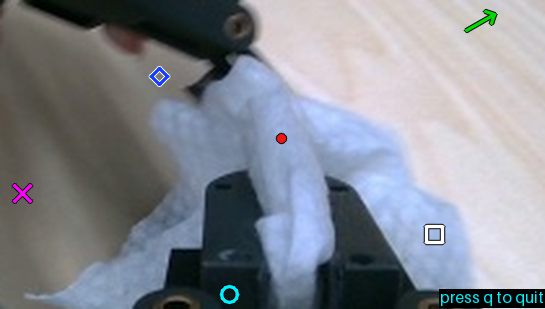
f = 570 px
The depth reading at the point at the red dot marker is 9 centimetres.
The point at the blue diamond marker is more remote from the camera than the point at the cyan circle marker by 11 centimetres.
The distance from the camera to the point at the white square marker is 11 centimetres.
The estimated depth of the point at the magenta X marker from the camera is 15 centimetres.
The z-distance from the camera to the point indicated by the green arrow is 21 centimetres.
